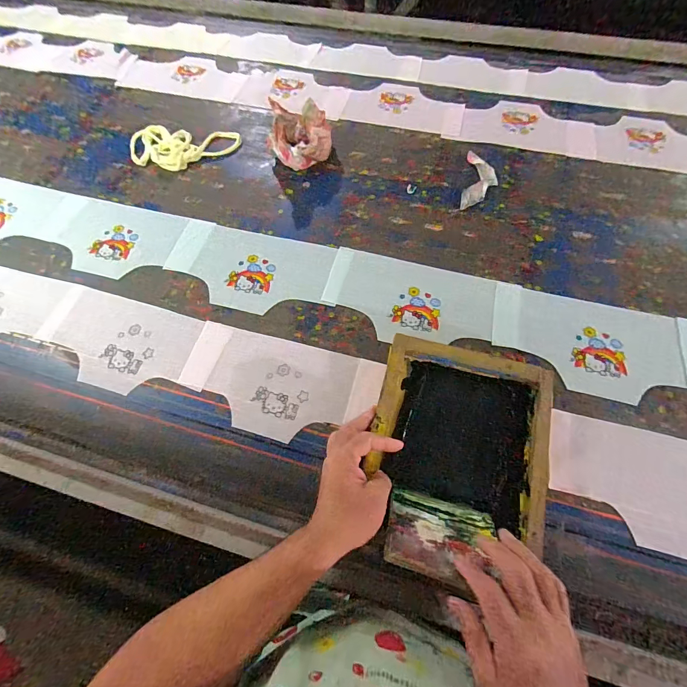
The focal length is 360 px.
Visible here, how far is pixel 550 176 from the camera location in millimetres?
717

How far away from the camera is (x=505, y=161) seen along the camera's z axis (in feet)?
2.385

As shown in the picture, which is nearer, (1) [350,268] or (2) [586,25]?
(1) [350,268]

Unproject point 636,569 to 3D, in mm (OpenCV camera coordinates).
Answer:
(367, 282, 449)

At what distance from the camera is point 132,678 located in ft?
1.004

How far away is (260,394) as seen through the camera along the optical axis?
539mm

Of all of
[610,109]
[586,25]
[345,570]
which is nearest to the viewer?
[345,570]

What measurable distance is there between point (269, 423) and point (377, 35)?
1.077 meters

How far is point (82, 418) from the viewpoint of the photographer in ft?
1.783

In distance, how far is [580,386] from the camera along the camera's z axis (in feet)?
1.753

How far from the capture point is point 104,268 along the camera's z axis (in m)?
0.641

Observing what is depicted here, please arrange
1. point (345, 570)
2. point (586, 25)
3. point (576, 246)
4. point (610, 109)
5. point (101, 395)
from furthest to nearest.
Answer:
point (586, 25) > point (610, 109) > point (576, 246) > point (101, 395) > point (345, 570)

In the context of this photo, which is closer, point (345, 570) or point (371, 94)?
point (345, 570)

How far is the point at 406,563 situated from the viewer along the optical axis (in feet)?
1.260

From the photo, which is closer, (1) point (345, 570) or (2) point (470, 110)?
(1) point (345, 570)

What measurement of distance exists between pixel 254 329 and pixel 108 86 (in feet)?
2.616

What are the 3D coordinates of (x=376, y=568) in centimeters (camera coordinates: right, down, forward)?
(4.0, 27.2, 43.6)

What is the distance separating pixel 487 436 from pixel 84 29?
4.731 feet

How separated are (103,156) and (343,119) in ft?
1.729

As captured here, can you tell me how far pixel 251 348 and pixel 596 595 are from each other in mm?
566

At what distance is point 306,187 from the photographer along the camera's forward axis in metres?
0.723

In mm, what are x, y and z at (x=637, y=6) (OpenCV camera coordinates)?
(1073, -1231, 1291)

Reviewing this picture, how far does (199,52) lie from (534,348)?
1.122 metres
